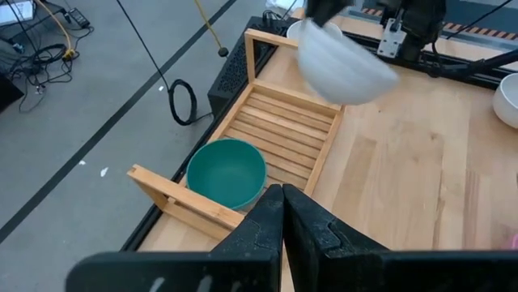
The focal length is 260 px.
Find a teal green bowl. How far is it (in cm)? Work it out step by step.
Position in the image: (227, 165)
Endpoints: (194, 154), (262, 187)
Size in the image = sqrt((262 - 194)**2 + (187 - 154)**2) = 76 px
True size ~ 14.9 cm
Distance from the camera = focal length * true size / size in the image = 260 * 14.9 / 76 = 51.0 cm
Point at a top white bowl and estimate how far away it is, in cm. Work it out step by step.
Position in the image: (346, 74)
Endpoints: (299, 43), (378, 96)
Size in the image = sqrt((378 - 299)**2 + (96 - 43)**2) = 95 px
True size ~ 12.5 cm
Distance from the camera = focal length * true size / size in the image = 260 * 12.5 / 95 = 34.2 cm
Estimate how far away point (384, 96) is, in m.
0.678
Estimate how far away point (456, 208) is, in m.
0.513
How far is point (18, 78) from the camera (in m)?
1.993
